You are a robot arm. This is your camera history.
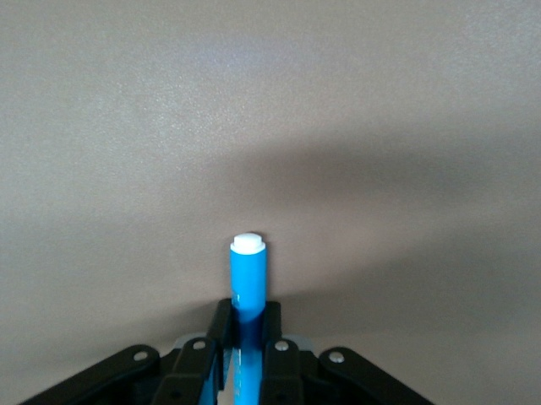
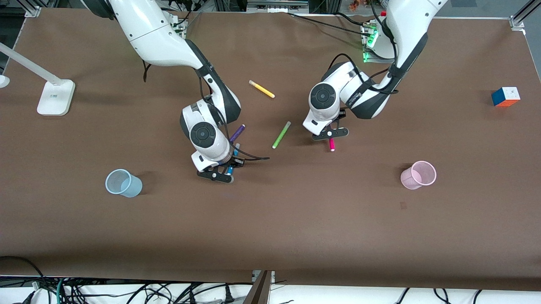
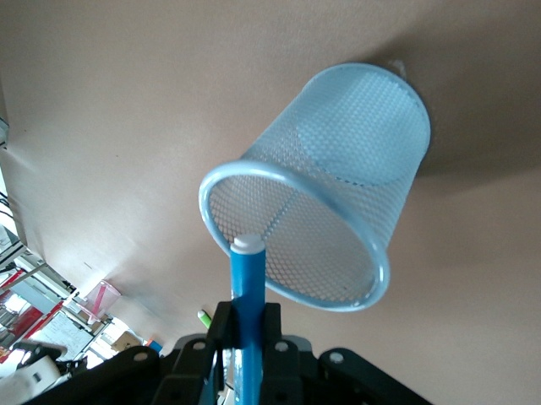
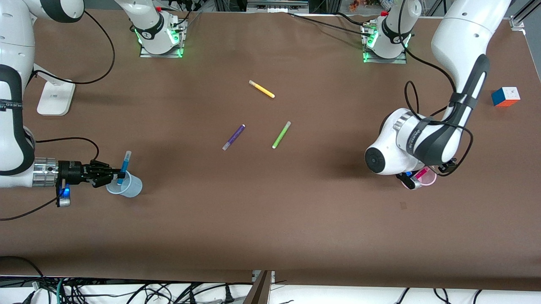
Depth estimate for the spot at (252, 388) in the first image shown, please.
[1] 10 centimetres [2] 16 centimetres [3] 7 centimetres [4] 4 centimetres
[2]
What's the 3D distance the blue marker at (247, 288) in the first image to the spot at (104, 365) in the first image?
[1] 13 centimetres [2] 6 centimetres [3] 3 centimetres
[2]
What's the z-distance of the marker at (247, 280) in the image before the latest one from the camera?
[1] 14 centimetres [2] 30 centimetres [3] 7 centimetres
[1]
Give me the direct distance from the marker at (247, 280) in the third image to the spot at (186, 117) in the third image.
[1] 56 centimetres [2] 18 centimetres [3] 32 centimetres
[2]
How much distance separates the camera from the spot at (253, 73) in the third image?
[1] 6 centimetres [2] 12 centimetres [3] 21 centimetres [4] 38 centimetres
[3]
